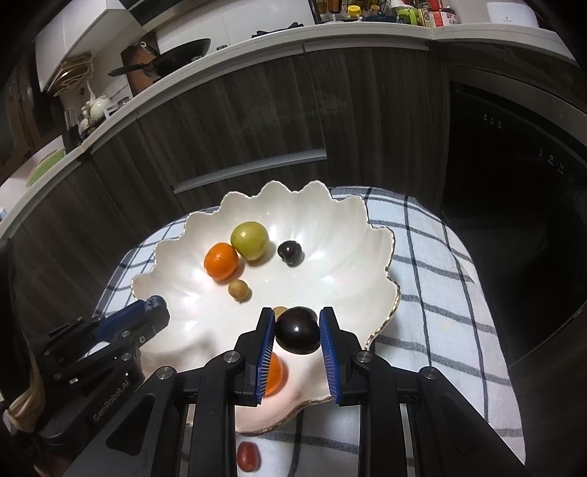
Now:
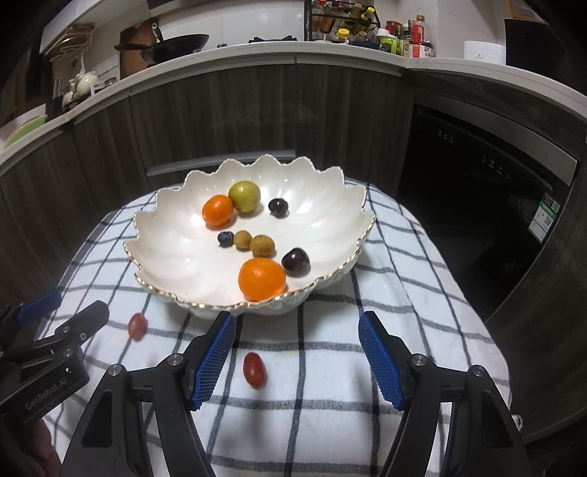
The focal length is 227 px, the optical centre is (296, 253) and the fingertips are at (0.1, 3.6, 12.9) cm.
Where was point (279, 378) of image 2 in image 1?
[271, 465]
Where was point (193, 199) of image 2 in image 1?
[197, 246]
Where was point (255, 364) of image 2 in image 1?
[247, 454]
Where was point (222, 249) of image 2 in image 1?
[230, 306]
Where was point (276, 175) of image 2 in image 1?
[287, 209]
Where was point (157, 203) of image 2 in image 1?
[156, 259]
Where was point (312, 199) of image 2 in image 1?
[331, 237]
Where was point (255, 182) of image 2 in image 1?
[261, 221]
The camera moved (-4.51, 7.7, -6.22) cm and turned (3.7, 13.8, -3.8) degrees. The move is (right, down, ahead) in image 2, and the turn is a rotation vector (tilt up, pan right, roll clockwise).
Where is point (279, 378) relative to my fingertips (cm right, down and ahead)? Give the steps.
Same point in image 1: (271, 465)
Lens distortion: too large to triangulate
Estimated depth: about 16.3 cm
Right of the camera: about -1.4 cm
Down from the camera: about 10.1 cm
Offset = (right, down, depth) - fingertips = (-1.4, 10.1, 16.3) - (0.1, 3.6, 12.9) = (-1.5, 6.5, 3.4) cm
If I closed now, would that point be between the fingertips? no
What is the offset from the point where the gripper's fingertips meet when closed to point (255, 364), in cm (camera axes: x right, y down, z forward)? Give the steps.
Same point in image 1: (247, 454)
Lens distortion: too large to triangulate
Estimated depth: about 16.0 cm
Right of the camera: about -3.2 cm
Down from the camera: about 8.7 cm
Offset = (right, down, depth) - fingertips = (-3.2, 8.7, 16.0) - (0.1, 3.6, 12.9) = (-3.3, 5.1, 3.1) cm
If I closed now, would that point be between the fingertips? no
